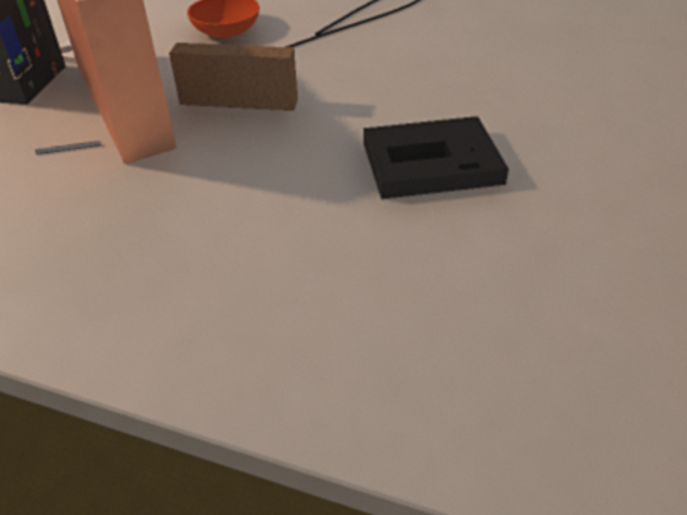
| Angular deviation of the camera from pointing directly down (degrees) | 45° |
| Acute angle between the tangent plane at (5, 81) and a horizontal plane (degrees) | 90° |
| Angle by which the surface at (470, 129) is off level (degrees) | 0° |
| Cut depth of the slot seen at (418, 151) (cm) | 1.9 centimeters |
